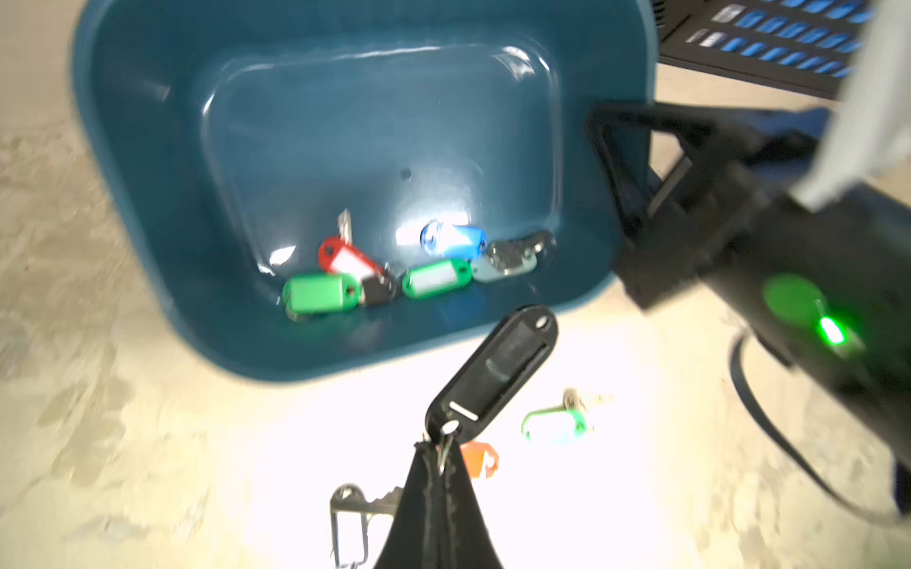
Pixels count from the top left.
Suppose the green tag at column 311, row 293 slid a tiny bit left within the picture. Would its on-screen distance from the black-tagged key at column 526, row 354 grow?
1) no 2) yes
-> 2) yes
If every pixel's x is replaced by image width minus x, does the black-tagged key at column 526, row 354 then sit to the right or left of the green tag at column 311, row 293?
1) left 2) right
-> 1) left
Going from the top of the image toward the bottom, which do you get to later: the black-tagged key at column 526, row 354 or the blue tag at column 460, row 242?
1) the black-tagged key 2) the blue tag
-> 1) the black-tagged key
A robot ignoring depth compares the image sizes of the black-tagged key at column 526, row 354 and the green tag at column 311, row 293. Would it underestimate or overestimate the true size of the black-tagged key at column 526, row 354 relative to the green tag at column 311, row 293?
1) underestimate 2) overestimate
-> 2) overestimate
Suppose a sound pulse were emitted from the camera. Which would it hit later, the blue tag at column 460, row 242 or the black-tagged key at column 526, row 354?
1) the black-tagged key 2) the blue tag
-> 2) the blue tag
